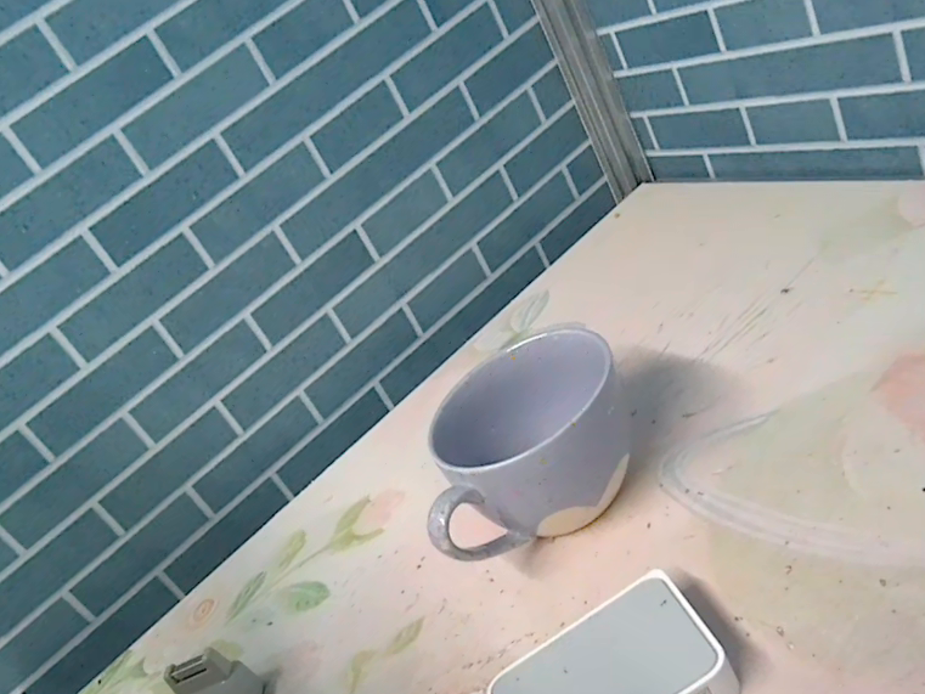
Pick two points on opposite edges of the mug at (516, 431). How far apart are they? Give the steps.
Actual span ≈ 12.0 cm
Endpoints: (493, 357), (549, 536)
Span in the image = √((549 − 493)² + (536 − 357)²) = 188 px
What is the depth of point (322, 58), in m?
0.702
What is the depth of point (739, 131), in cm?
73.8
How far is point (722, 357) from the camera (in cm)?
54.5
